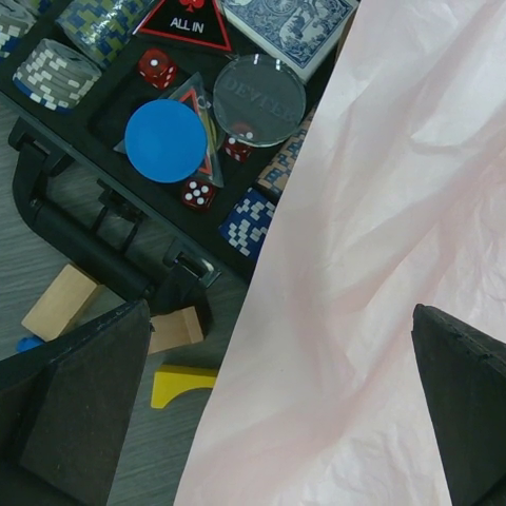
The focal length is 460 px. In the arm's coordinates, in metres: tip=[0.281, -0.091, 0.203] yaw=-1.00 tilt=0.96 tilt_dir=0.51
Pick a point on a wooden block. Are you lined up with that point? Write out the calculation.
Wooden block: at (72, 292)
Where the gripper would land if lowered straight down: (267, 305)
Error right in the picture ≈ -0.124 m
Error up in the picture ≈ 0.006 m
Picture right, in the arm's axes = (cos(yaw), sin(yaw)) = (cos(-1.00), sin(-1.00)) = (0.540, -0.841)
Picture up, in the arm's axes = (-sin(yaw), cos(yaw)) = (0.841, 0.540)
Move = error right × picture right + error up × picture up = -0.124 × (0.540, -0.841) + 0.006 × (0.841, 0.540) = (-0.062, 0.108) m
New position = tip + move = (0.281, -0.091) + (-0.062, 0.108) = (0.219, 0.017) m
Length of the move = √((-0.062)² + 0.108²) = 0.125 m
Lined up (within 0.02 m)? 0.125 ≥ 0.02, so no
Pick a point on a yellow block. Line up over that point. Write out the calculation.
Yellow block: at (177, 378)
Where the gripper would land if lowered straight down: (267, 305)
Error right in the picture ≈ -0.055 m
Error up in the picture ≈ -0.052 m
Picture right, in the arm's axes = (cos(yaw), sin(yaw)) = (cos(-1.00), sin(-1.00)) = (0.540, -0.841)
Picture up, in the arm's axes = (-sin(yaw), cos(yaw)) = (0.841, 0.540)
Move = error right × picture right + error up × picture up = -0.055 × (0.540, -0.841) + (-0.052) × (0.841, 0.540) = (-0.073, 0.018) m
New position = tip + move = (0.281, -0.091) + (-0.073, 0.018) = (0.208, -0.073) m
Length of the move = √((-0.073)² + 0.018²) = 0.075 m
Lined up before the move (within 0.02 m)? 0.075 ≥ 0.02, so no
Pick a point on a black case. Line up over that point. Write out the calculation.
Black case: at (56, 137)
Where the gripper would land if lowered straight down: (267, 305)
Error right in the picture ≈ -0.125 m
Error up in the picture ≈ 0.099 m
Picture right, in the arm's axes = (cos(yaw), sin(yaw)) = (cos(-1.00), sin(-1.00)) = (0.540, -0.841)
Picture up, in the arm's axes = (-sin(yaw), cos(yaw)) = (0.841, 0.540)
Move = error right × picture right + error up × picture up = -0.125 × (0.540, -0.841) + 0.099 × (0.841, 0.540) = (0.016, 0.159) m
New position = tip + move = (0.281, -0.091) + (0.016, 0.159) = (0.297, 0.068) m
Length of the move = √(0.016² + 0.159²) = 0.160 m
Lined up before the move (within 0.02 m)? 0.160 ≥ 0.02, so no
